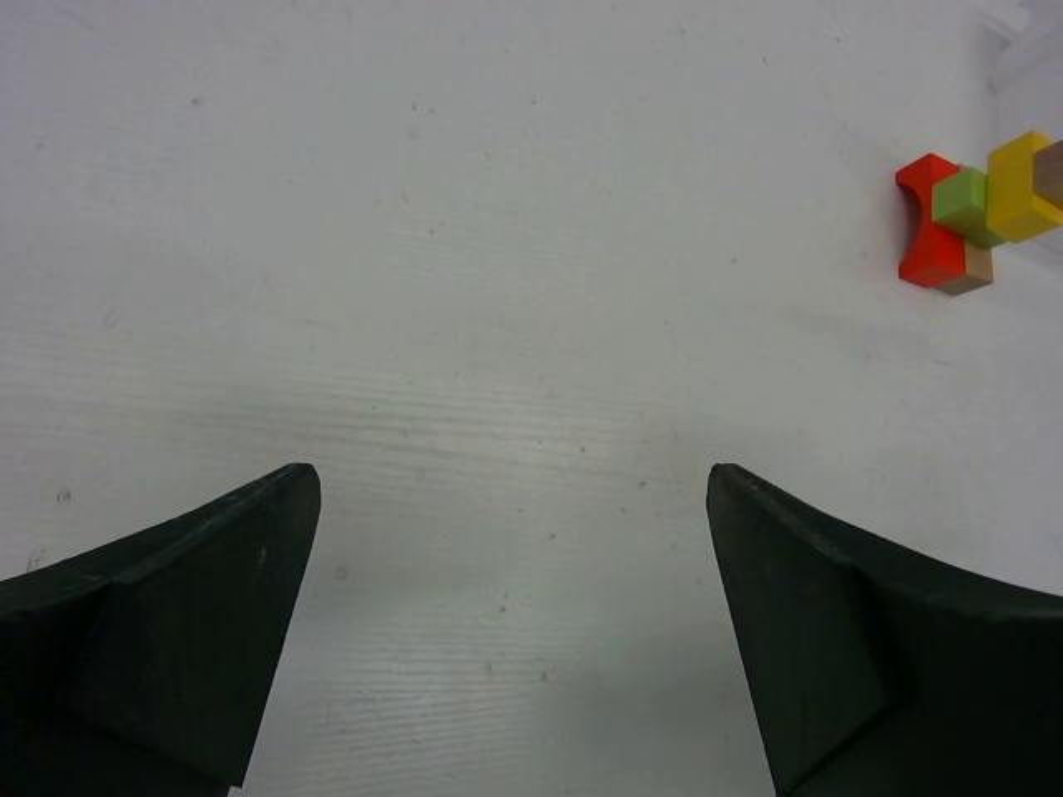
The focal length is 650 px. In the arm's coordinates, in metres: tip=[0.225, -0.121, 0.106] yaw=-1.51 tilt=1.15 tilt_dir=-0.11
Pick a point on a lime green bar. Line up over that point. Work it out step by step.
Lime green bar: at (960, 191)
Going straight down, the gripper lands at: (411, 541)
Offset right in the image: about 0.299 m
Offset up in the image: about 0.204 m
Image right, in the arm's axes = (cos(yaw), sin(yaw)) = (cos(-1.51), sin(-1.51)) = (0.061, -0.998)
Image up, in the arm's axes = (-sin(yaw), cos(yaw)) = (0.998, 0.061)
Move = offset right * image right + offset up * image up = 0.299 * (0.061, -0.998) + 0.204 * (0.998, 0.061) = (0.222, -0.286) m
Target = tip + move = (0.225, -0.121) + (0.222, -0.286) = (0.447, -0.407) m
Length of the move = sqrt(0.222^2 + (-0.286)^2) = 0.362 m
Lined up to begin with (within 0.02 m)? 0.362 >= 0.02, so no
